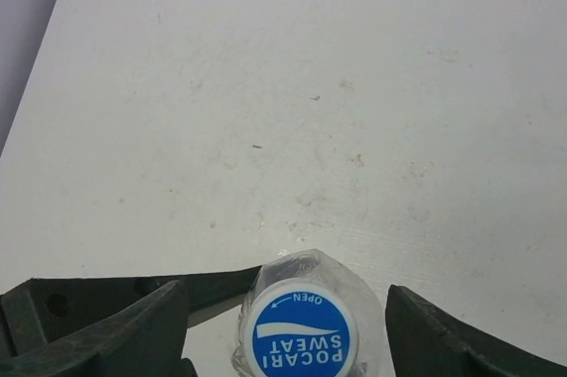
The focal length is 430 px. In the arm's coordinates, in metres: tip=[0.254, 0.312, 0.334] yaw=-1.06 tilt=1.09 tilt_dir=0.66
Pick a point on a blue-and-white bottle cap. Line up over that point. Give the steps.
Blue-and-white bottle cap: at (301, 331)
Where the gripper would land: (369, 313)
Offset right in the image ~ 0.015 m (measured parallel to the ground, though from here the point appears left of the landing spot)
Offset up in the image ~ -0.013 m
Image right, in the arm's axes = (cos(yaw), sin(yaw)) = (cos(-1.06), sin(-1.06)) = (0.489, -0.872)
Image up, in the arm's axes = (-sin(yaw), cos(yaw)) = (0.872, 0.489)
Move = offset right * image right + offset up * image up = 0.015 * (0.489, -0.872) + (-0.013) * (0.872, 0.489) = (-0.004, -0.019) m
Goal = tip + move = (0.254, 0.312) + (-0.004, -0.019) = (0.250, 0.293) m
Distance to move = sqrt((-0.004)**2 + (-0.019)**2) = 0.019 m
Already lined up (within 0.02 m)? 0.019 < 0.02, so yes
